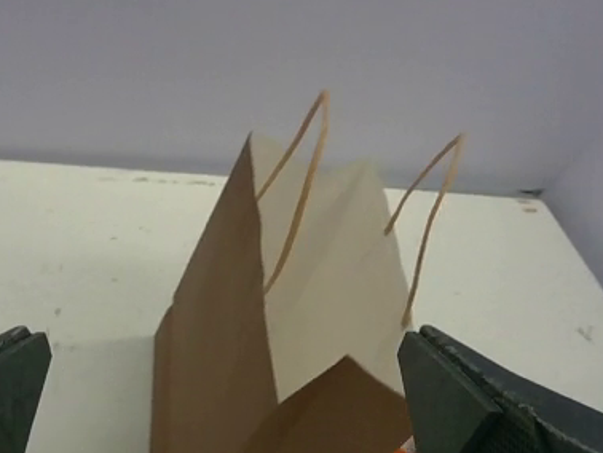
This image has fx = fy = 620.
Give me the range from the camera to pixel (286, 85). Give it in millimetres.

approximately 747 millimetres

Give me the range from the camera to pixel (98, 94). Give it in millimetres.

approximately 669 millimetres

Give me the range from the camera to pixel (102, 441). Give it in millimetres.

approximately 511 millimetres

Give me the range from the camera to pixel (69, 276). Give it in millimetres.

approximately 608 millimetres

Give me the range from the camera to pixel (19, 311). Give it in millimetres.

approximately 560 millimetres

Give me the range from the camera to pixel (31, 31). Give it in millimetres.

approximately 591 millimetres

